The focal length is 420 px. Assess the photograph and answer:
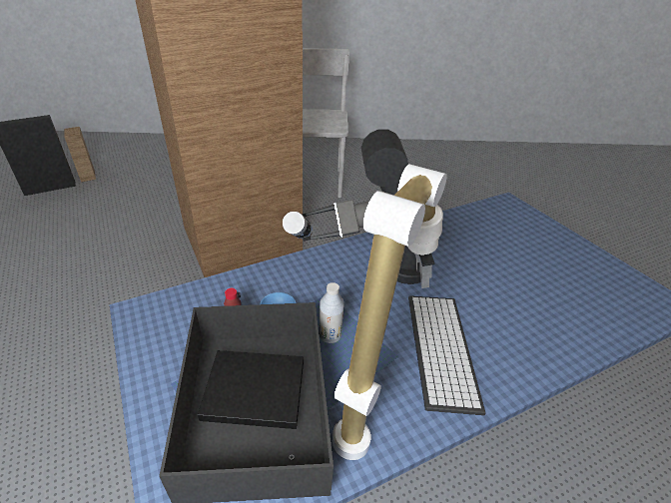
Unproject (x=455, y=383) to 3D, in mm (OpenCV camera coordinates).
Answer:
(278, 310, 1005)

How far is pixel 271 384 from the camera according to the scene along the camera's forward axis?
37.57 inches

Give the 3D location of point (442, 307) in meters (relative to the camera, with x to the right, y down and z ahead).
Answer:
(0.297, 0.159, 1.199)

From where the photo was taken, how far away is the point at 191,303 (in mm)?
1178

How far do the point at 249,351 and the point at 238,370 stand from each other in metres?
0.08

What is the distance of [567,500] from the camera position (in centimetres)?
144.1

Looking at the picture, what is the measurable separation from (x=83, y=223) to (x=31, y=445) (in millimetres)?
1479

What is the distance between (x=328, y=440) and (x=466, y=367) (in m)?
0.43

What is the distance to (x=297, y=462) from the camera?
847mm

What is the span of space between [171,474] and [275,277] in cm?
66.4

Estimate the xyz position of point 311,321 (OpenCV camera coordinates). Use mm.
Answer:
(-64, 182, 1077)

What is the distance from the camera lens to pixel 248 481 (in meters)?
0.74

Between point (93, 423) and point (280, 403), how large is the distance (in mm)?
1045

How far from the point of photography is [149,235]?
2.46m

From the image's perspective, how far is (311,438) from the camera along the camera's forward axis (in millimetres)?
889

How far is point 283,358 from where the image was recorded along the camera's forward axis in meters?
1.01

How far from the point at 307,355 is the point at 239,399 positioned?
0.21 m

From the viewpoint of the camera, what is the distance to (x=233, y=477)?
0.72 m
